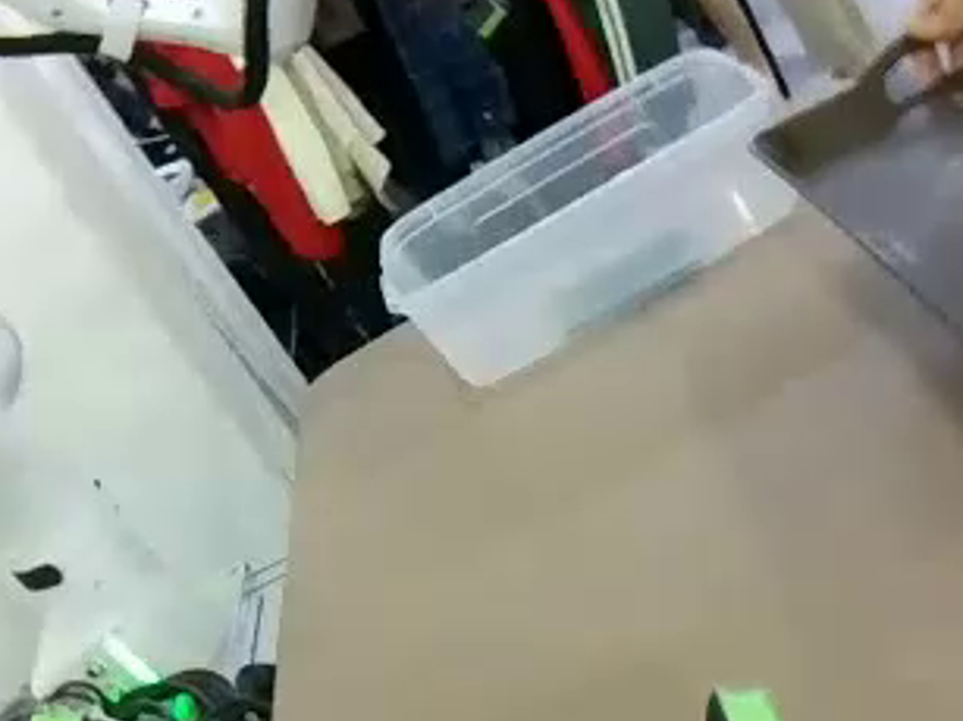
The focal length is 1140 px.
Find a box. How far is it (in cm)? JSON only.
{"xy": [644, 189], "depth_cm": 77.2}
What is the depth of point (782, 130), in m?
0.683
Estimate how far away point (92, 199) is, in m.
2.048
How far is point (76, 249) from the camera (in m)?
1.973
